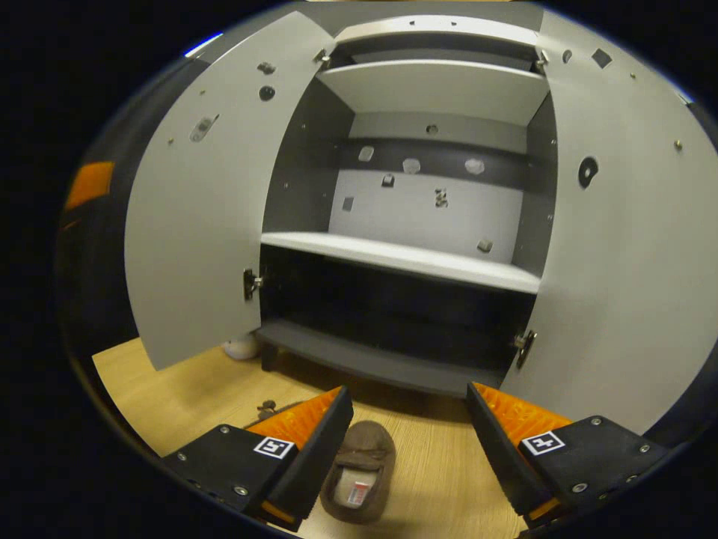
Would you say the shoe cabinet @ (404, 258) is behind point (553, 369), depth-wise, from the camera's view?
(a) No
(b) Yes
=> b
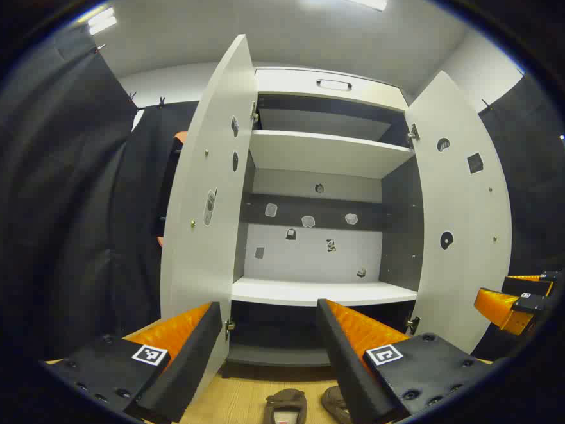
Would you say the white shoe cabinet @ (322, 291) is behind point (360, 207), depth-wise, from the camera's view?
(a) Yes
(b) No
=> b
